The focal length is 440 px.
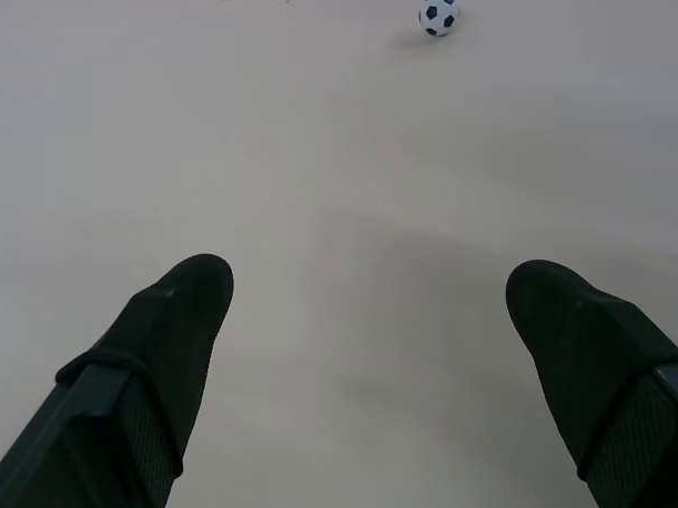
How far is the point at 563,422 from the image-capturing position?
79 millimetres

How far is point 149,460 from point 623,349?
74 millimetres

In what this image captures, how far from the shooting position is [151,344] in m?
0.066

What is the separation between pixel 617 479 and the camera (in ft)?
0.217

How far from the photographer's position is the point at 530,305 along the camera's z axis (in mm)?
96

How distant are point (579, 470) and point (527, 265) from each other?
1.72 inches

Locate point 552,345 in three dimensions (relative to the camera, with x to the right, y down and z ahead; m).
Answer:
(0.042, 0.018, 0.086)

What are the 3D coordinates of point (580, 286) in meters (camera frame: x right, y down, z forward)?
(0.047, 0.006, 0.083)

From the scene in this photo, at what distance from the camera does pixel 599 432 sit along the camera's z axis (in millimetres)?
70

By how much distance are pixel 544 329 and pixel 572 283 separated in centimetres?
1.1

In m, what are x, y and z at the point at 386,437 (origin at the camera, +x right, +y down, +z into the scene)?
(0.013, 0.050, 0.117)

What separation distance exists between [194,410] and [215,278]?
2.8cm

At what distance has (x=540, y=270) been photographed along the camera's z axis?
0.095m

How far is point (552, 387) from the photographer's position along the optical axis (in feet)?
0.278

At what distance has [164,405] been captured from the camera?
0.067 m

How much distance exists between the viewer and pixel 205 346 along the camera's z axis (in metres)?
0.088

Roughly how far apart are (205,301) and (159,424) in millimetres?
28
